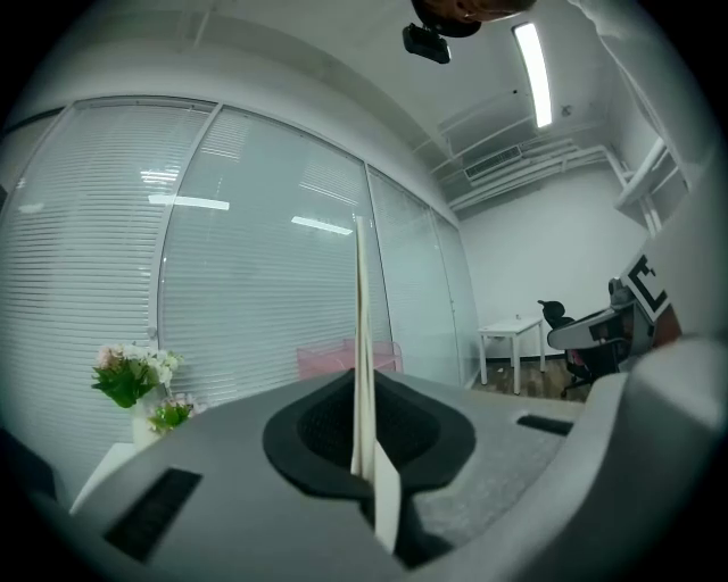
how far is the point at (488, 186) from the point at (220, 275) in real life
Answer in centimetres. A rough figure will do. Around 370 centimetres, point to point.
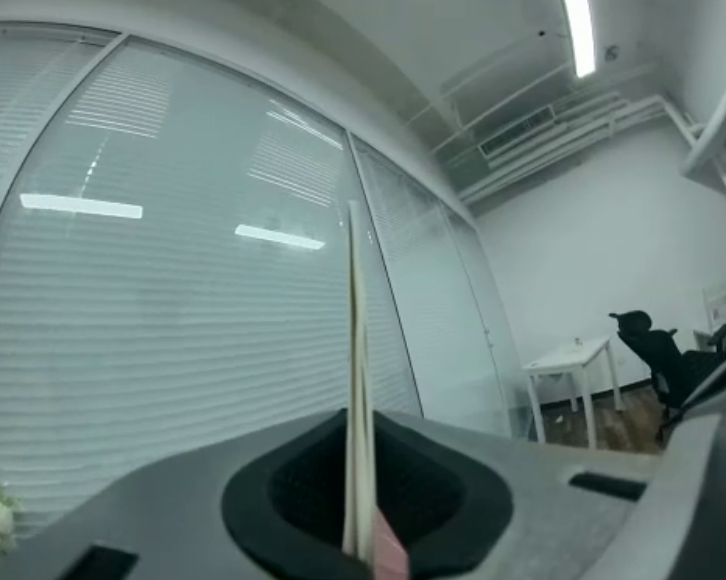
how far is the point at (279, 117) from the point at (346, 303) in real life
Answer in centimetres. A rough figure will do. Around 77 centimetres, point to point.
